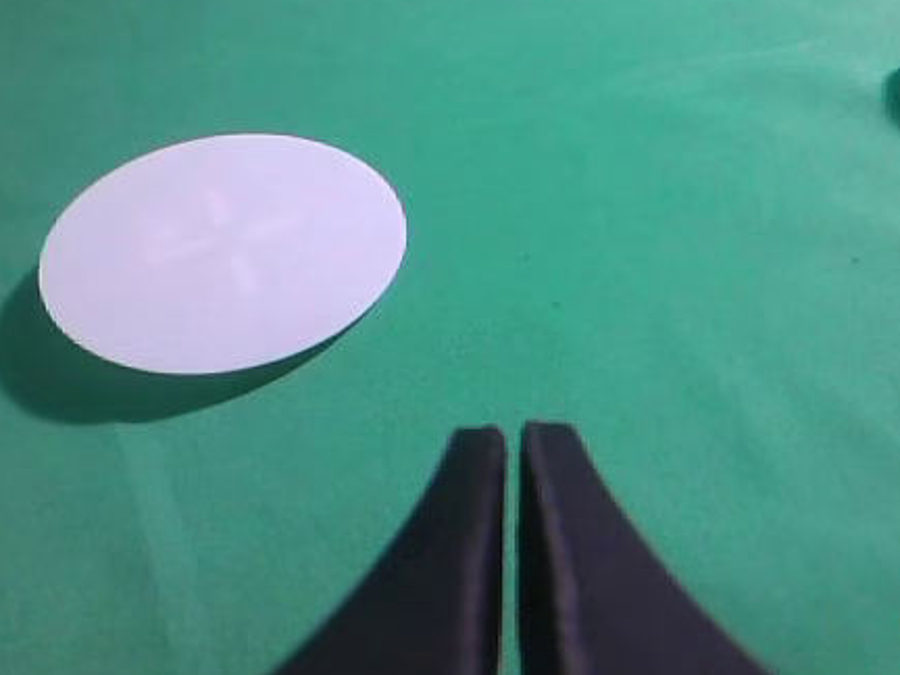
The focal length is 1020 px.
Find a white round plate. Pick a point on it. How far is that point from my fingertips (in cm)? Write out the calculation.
Where the fingertips would meet: at (517, 504), depth: about 12.0 cm
White round plate: at (221, 253), depth: about 33.8 cm
Ahead = object depth - fingertip depth = 33.8 - 12.0 = 21.8 cm
Right of the fingertips: about -9.3 cm
Down from the fingertips: about -2.5 cm
Total distance = sqrt(ahead^2 + right^2 + down^2) = sqrt(21.8^2 + (-9.3)^2 + (-2.5)^2) = 23.8 cm
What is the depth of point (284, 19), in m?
0.470
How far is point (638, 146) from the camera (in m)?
0.362
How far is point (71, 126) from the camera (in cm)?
42.2
